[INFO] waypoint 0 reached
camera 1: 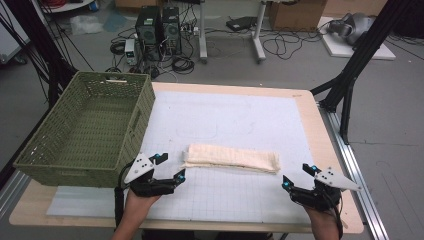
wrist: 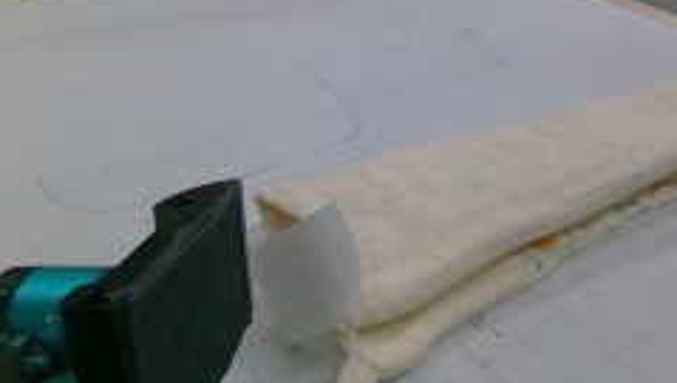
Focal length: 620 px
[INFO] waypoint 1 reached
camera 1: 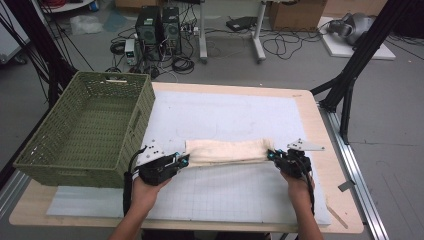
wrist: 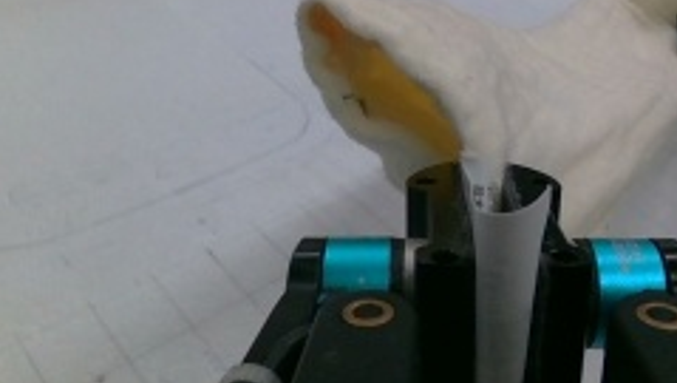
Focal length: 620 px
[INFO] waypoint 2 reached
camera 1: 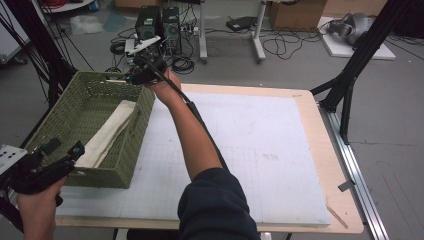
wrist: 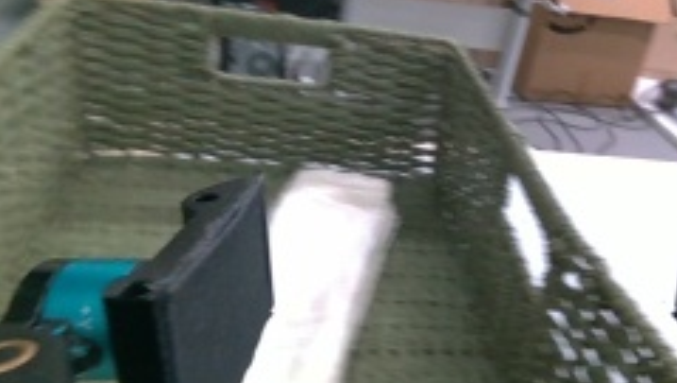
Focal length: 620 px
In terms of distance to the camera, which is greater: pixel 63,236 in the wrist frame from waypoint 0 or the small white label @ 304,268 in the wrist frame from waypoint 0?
pixel 63,236 in the wrist frame from waypoint 0

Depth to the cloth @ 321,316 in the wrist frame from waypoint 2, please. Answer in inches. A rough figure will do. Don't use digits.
thirteen inches

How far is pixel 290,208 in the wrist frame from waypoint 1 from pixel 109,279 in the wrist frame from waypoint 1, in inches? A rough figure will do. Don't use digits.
three inches

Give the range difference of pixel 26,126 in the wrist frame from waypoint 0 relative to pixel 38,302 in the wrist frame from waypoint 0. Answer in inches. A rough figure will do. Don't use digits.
eight inches

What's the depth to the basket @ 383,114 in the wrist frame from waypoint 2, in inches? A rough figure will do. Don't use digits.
eighteen inches

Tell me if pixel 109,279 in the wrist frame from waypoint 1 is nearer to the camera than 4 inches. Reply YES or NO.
NO

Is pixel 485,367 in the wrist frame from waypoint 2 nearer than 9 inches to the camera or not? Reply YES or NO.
NO

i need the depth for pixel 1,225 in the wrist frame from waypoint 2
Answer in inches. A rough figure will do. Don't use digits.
thirteen inches

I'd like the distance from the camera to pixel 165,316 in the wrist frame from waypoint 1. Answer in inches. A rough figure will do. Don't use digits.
eight inches

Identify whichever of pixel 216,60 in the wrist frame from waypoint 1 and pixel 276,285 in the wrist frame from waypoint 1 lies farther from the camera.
pixel 216,60 in the wrist frame from waypoint 1

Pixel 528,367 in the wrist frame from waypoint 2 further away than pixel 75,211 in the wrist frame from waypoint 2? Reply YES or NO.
NO

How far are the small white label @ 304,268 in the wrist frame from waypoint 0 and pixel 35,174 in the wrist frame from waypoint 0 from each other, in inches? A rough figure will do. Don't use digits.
five inches

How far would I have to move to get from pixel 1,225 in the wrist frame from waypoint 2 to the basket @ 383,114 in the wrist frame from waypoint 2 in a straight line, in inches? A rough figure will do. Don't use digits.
ten inches

